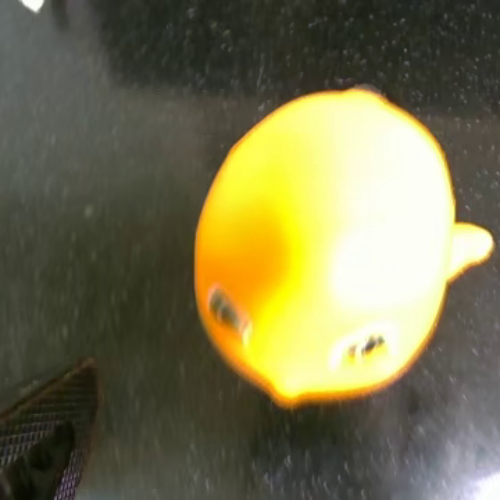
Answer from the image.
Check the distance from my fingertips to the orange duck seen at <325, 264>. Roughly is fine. I estimate 4 cm.
